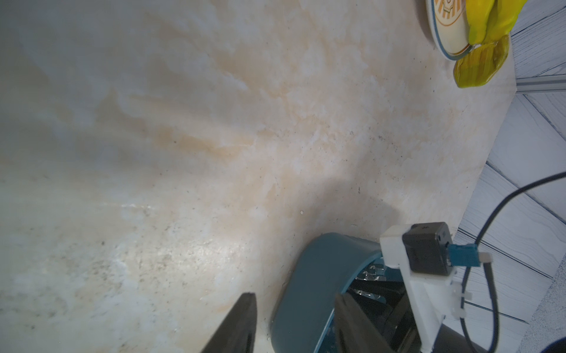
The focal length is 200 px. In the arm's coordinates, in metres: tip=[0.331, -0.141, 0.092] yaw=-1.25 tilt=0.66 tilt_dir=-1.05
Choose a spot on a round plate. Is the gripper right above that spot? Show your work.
Round plate: pixel (447, 11)
Going straight down, the gripper lands at: (227, 224)
Offset right in the picture: about 0.275 m
Offset up in the picture: about 0.177 m
Picture right, in the arm's axes = (cos(yaw), sin(yaw)) = (cos(-1.25), sin(-1.25)) = (0.315, -0.949)
Picture up, in the arm's axes = (-sin(yaw), cos(yaw)) = (0.949, 0.315)
Move = offset right * picture right + offset up * picture up = 0.275 * (0.315, -0.949) + 0.177 * (0.949, 0.315) = (0.255, -0.205) m
New position = tip + move = (0.331, -0.141) + (0.255, -0.205) = (0.586, -0.346) m
Distance to move = sqrt(0.255^2 + (-0.205)^2) = 0.327 m
Lined up (within 0.02 m)? 0.327 >= 0.02, so no
